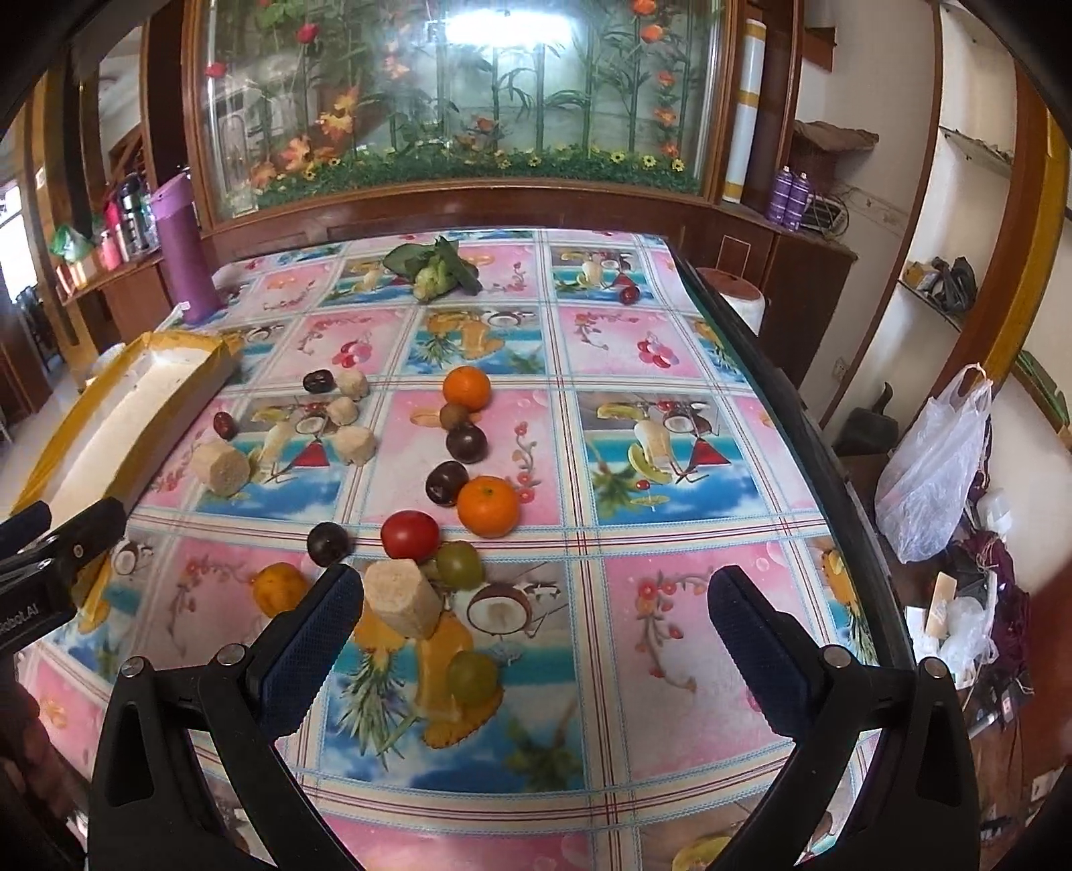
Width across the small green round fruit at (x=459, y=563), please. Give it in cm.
About 2.3 cm.

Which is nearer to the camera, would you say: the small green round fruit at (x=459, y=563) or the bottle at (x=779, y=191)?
The small green round fruit is closer to the camera.

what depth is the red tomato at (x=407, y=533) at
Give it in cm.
Roughly 20.4 cm.

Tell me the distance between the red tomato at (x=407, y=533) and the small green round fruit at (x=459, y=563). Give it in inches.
Around 1.2 in, point to point.

